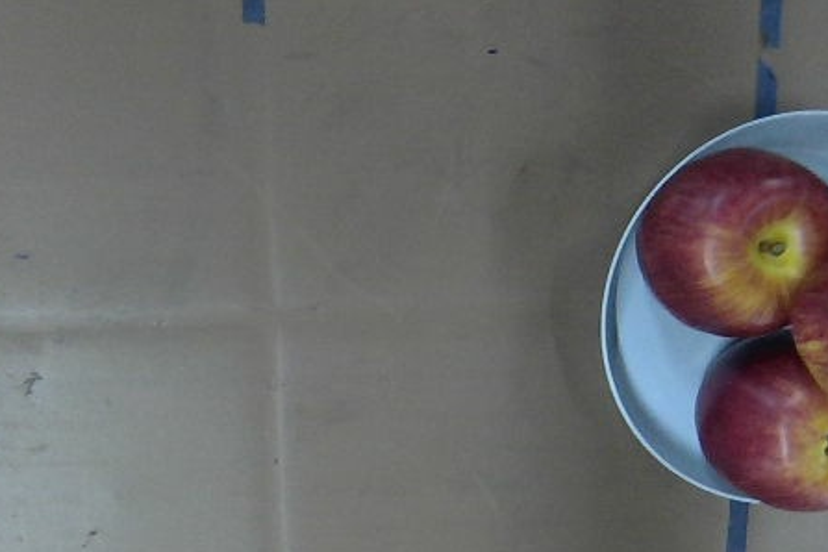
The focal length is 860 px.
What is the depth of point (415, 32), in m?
0.39
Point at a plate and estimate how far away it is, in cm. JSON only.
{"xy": [658, 358], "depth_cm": 41.1}
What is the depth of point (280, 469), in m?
0.43
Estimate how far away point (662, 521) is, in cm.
43.7
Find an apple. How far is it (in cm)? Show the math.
Position in the image: (743, 221)
Edges: (665, 182), (797, 285)
Apparent span = √((797 - 665)² + (285 - 182)²) = 167 px
Physical span ≈ 6.6 cm
Depth = focal length · physical span / apparent span = 860 · 6.6 / 167 = 34.0 cm
